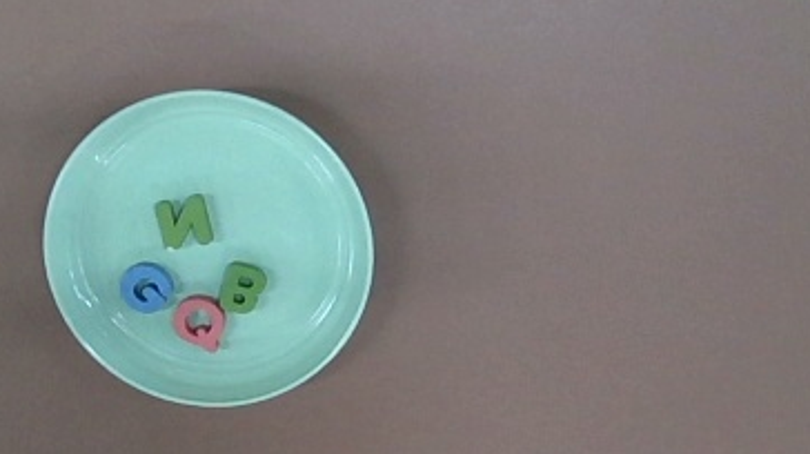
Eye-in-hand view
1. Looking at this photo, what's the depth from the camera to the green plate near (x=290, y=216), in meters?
about 0.534 m
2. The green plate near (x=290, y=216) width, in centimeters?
about 19.7 cm
